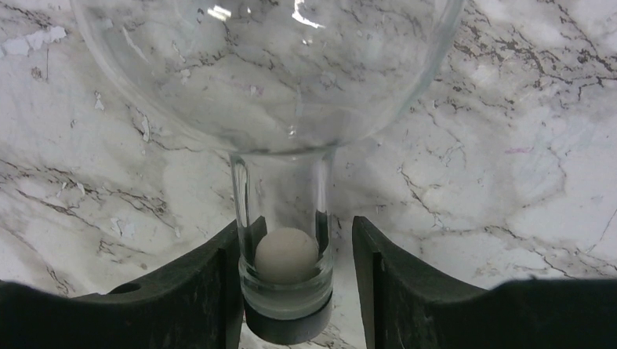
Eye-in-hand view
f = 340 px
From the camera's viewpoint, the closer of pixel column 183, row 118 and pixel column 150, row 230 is pixel column 183, row 118.
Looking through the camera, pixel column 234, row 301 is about 0.112m away.
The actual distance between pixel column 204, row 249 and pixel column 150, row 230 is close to 0.096m.
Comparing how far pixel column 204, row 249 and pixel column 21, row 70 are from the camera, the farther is pixel column 21, row 70.
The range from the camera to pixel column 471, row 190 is 0.149m.
